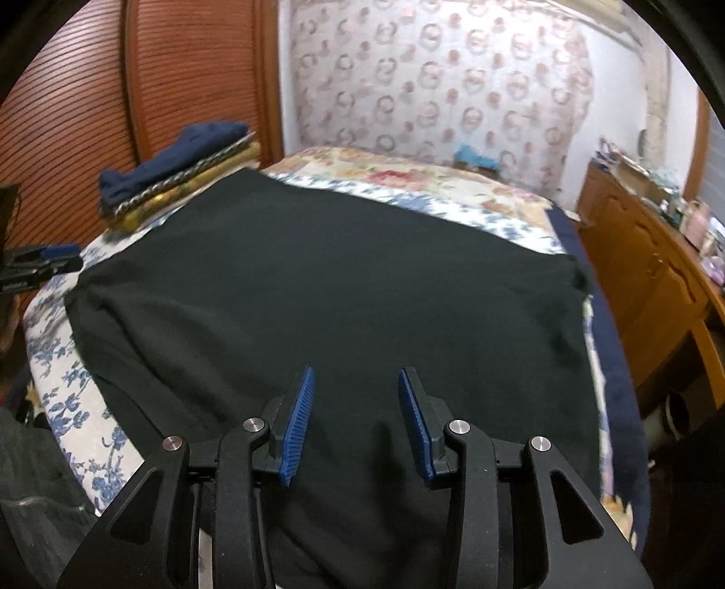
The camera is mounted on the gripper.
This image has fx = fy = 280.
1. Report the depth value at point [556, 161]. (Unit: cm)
141.6
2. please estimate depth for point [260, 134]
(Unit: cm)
117.2
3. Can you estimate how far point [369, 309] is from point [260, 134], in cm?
137.8
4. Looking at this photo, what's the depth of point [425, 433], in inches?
2.9
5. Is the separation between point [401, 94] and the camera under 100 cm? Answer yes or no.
No
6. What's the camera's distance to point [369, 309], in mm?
196
